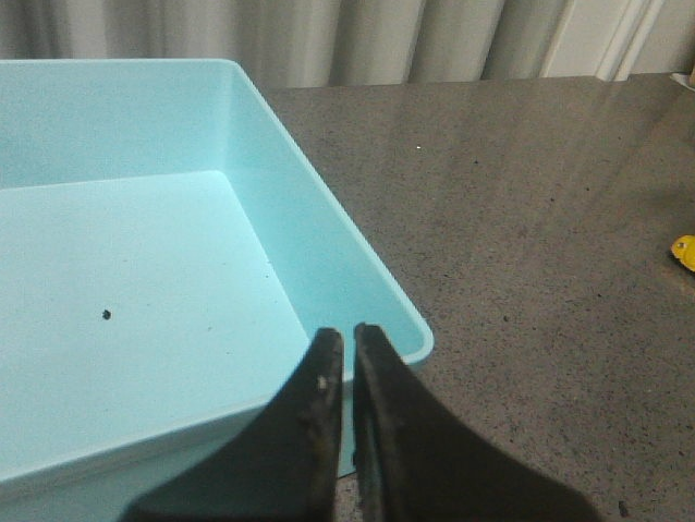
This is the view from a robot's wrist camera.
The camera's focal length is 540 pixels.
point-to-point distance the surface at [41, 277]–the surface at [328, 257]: 19cm.
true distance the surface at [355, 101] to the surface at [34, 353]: 46cm.
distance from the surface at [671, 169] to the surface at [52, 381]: 69cm.
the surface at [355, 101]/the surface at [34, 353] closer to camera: The surface at [34, 353].
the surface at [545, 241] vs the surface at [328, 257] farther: The surface at [545, 241].
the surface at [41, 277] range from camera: 34cm.
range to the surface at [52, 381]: 29cm.
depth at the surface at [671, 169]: 66cm.
